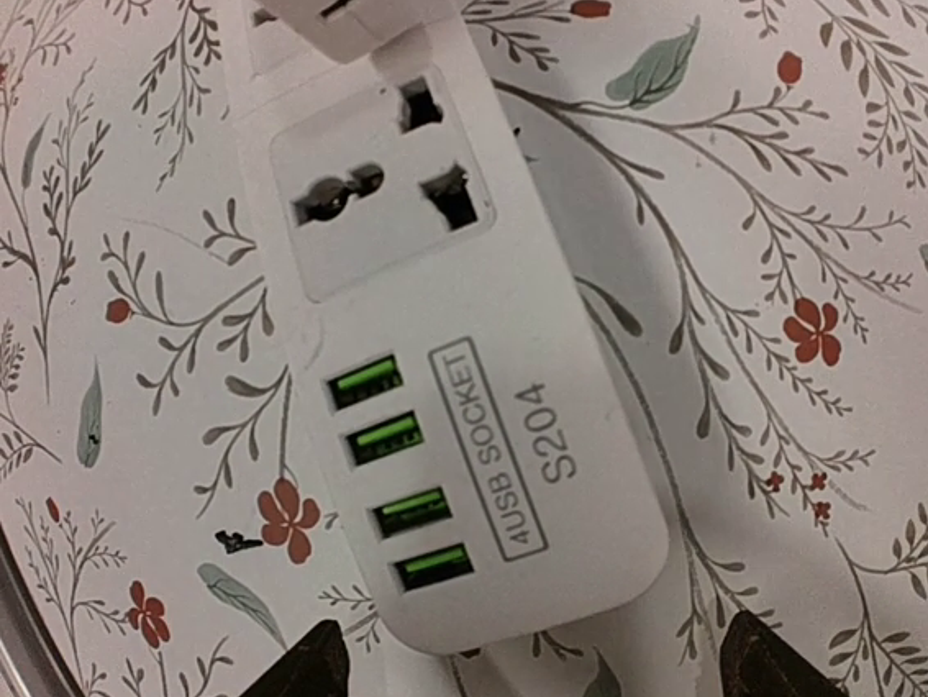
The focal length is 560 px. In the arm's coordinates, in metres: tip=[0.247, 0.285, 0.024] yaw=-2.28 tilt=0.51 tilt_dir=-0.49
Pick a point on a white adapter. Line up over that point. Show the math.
White adapter: at (479, 455)
Going straight down, the gripper lands at: (542, 616)
Error right in the image ~ -0.006 m
Error up in the image ~ 0.039 m
Image right, in the arm's axes = (cos(yaw), sin(yaw)) = (cos(-2.28), sin(-2.28)) = (-0.651, -0.759)
Image up, in the arm's axes = (-sin(yaw), cos(yaw)) = (0.759, -0.651)
Move = error right * image right + error up * image up = -0.006 * (-0.651, -0.759) + 0.039 * (0.759, -0.651) = (0.034, -0.021) m
Goal = tip + move = (0.247, 0.285) + (0.034, -0.021) = (0.281, 0.264) m
Length of the move = sqrt(0.034**2 + (-0.021)**2) = 0.040 m
Lined up before moving (within 0.02 m)? 0.040 >= 0.02, so no
